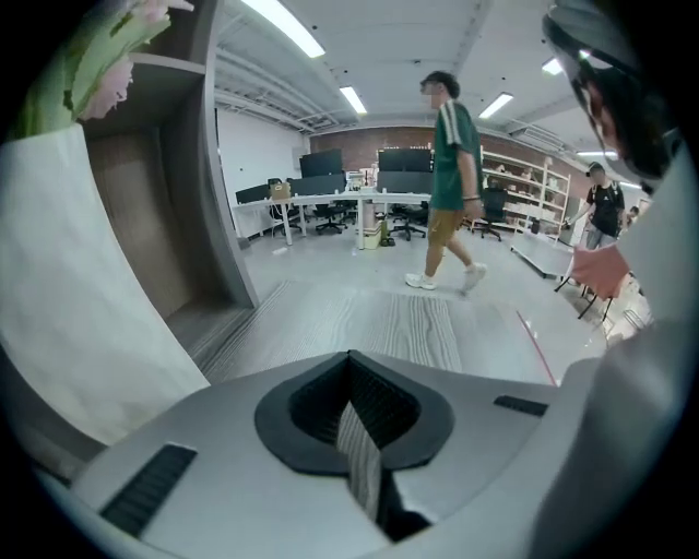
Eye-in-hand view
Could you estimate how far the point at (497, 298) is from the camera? 1.19 m
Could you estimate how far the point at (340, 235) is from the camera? 2.84 m
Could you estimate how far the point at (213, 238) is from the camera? 0.18 m
